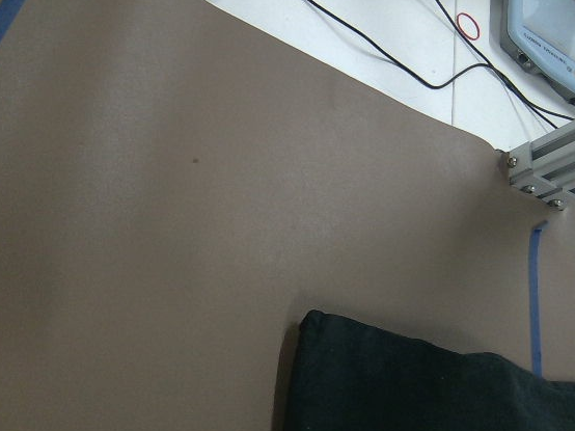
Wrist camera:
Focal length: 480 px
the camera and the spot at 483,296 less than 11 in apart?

No.

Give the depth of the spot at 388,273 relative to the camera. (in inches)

12.6 in.

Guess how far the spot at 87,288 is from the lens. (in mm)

233 mm.

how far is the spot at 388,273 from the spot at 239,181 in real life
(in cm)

11.7 cm.

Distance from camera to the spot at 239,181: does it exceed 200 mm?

Yes.

